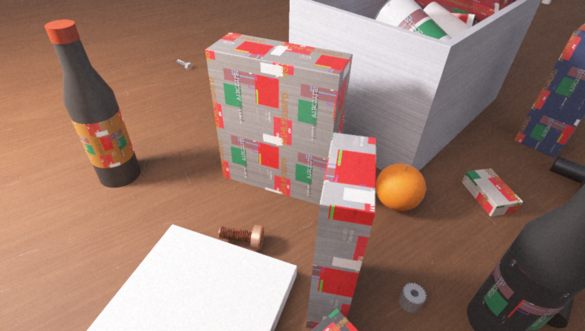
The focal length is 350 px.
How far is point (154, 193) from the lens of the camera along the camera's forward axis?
519 millimetres

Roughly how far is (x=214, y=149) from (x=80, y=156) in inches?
8.61

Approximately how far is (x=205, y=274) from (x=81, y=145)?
369 mm

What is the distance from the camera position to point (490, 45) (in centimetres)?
52.5

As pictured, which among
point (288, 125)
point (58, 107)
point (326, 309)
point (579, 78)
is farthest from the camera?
point (58, 107)

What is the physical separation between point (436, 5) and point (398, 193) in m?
0.341

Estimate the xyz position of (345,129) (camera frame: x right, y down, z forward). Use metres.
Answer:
(0.090, -0.059, 0.585)

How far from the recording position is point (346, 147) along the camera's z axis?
294 mm

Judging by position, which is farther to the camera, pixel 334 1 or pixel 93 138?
pixel 334 1

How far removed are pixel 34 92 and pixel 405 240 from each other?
77.9 cm

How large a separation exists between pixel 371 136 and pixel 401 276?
221mm

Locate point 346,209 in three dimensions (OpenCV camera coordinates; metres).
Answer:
(0.038, 0.031, 0.243)

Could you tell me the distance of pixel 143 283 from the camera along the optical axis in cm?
38.5

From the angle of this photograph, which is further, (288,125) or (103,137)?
(103,137)

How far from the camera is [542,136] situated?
604 millimetres

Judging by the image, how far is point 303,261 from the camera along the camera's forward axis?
1.433ft

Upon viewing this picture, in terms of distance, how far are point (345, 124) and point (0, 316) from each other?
1.663 feet

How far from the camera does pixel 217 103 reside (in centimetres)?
45.8

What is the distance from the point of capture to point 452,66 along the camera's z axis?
44.1cm

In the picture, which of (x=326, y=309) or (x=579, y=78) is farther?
(x=579, y=78)

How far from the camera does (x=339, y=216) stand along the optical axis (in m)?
0.249

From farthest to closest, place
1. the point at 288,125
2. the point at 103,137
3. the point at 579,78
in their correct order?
1. the point at 579,78
2. the point at 103,137
3. the point at 288,125

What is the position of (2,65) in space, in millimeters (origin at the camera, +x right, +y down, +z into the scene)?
(-676, -232, 815)
